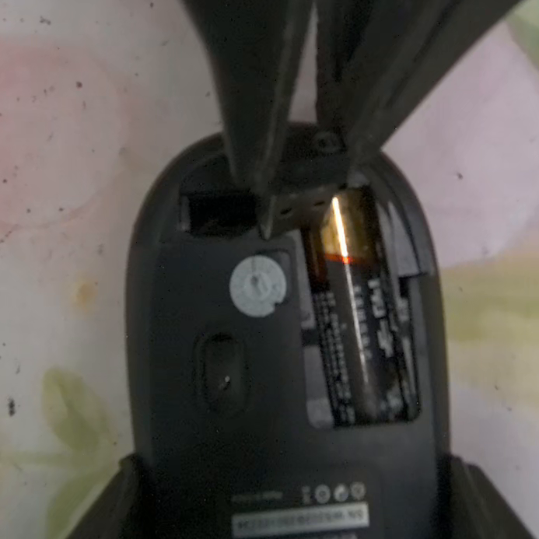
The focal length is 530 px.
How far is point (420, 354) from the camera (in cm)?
9.5
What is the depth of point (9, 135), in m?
0.148
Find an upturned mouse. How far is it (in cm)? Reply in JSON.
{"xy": [287, 394], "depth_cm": 9.1}
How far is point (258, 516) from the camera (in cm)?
8.7
